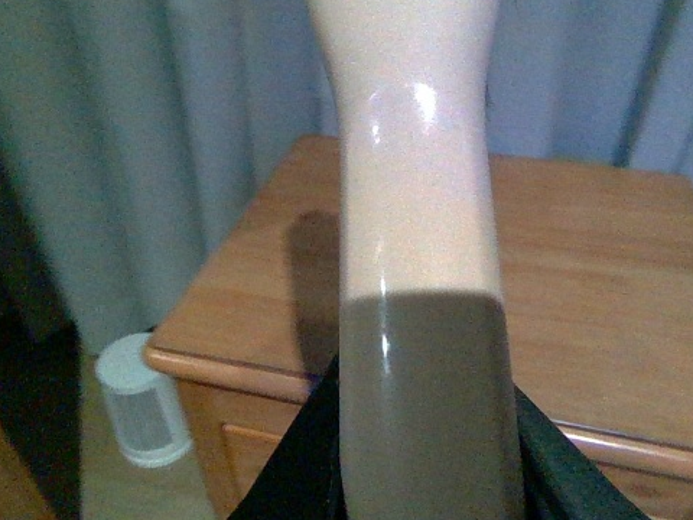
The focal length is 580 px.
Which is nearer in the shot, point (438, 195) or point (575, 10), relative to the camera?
point (438, 195)

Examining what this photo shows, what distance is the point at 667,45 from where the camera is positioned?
1.817 ft

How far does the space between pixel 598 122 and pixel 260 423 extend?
504 mm

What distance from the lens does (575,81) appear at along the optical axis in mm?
637

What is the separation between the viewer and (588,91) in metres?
0.644

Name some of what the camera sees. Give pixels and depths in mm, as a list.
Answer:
- nightstand (592, 265): 525 mm
- beige handle (419, 178): 81 mm

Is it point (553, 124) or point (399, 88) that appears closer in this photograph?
point (399, 88)

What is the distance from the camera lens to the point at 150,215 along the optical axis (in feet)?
2.560

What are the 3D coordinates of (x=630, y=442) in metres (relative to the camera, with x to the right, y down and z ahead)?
(0.188, 0.121, 0.378)

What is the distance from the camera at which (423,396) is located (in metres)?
0.071

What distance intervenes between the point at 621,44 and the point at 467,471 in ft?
2.150

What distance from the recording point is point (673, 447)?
0.377 m

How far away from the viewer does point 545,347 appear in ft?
1.449

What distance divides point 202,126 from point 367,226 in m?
0.714

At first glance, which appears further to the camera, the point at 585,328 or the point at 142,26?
the point at 142,26

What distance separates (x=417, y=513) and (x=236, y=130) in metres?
0.743

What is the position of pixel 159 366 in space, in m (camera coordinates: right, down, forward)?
(-0.148, 0.084, 0.463)

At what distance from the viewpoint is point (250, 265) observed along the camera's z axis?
1.828ft
